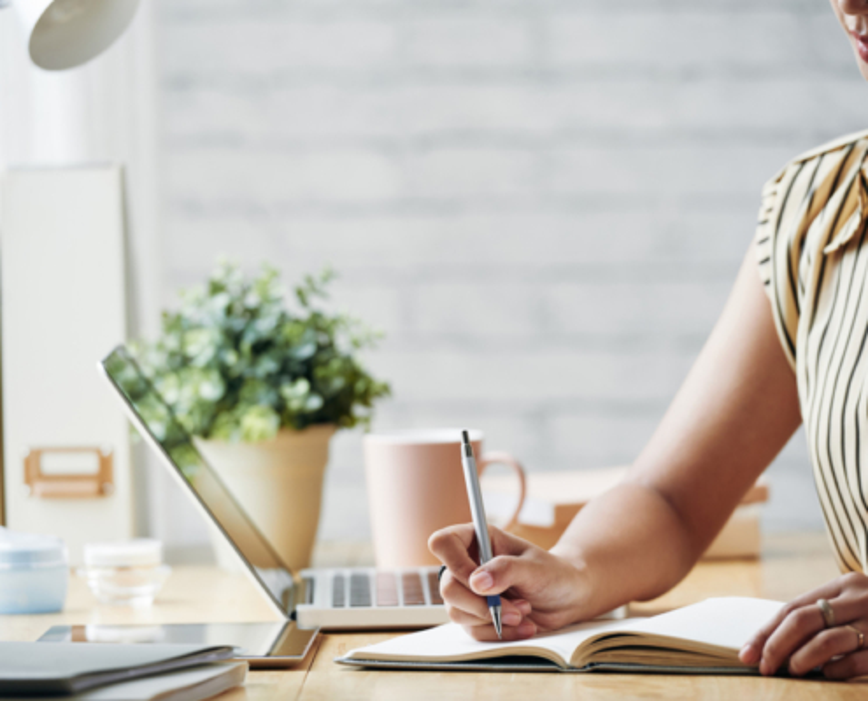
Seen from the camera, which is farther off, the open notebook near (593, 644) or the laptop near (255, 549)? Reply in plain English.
The laptop, by depth.
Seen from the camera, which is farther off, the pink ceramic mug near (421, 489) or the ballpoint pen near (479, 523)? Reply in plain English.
The pink ceramic mug, by depth.
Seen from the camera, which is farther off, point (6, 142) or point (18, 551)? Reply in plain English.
Point (6, 142), by depth.
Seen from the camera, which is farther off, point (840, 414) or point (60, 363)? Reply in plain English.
Point (60, 363), by depth.
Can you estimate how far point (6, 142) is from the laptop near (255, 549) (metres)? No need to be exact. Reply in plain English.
Somewhere around 0.65 meters.
